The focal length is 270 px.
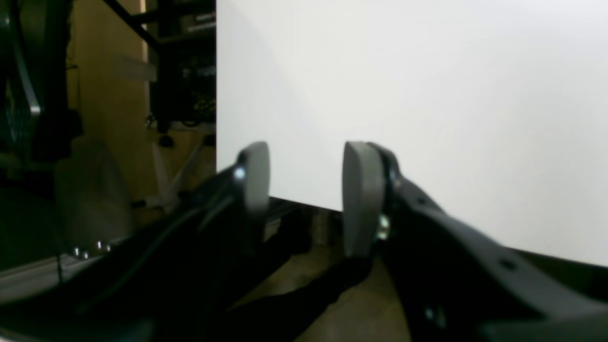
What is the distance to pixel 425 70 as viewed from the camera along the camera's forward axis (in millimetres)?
181

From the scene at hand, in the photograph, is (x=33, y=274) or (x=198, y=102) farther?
(x=198, y=102)

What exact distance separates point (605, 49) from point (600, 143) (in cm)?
4.8

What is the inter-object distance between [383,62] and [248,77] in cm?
13.3

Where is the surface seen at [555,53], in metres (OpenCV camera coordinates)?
(0.137, -0.064, 0.144)

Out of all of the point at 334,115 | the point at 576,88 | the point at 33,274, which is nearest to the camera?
the point at 576,88

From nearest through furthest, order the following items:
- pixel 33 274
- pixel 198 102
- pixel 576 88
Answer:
pixel 576 88
pixel 33 274
pixel 198 102

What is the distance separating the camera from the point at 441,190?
0.18 m

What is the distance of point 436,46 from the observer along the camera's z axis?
0.18 meters

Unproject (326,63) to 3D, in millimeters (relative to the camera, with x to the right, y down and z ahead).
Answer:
(19, -88, 222)

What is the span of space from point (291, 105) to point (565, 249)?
213 mm

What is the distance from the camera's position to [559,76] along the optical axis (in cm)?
14.4

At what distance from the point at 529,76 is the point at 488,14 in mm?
44

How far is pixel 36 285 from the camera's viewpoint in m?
0.45

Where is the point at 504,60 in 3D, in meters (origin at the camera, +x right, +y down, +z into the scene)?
(0.118, -0.065, 0.157)

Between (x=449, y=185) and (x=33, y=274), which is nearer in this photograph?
(x=449, y=185)

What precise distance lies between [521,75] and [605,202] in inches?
3.21

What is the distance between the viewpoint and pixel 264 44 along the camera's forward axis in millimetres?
254

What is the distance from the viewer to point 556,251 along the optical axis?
151mm

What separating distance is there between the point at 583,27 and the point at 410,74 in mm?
89

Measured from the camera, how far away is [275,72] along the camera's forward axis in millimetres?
250
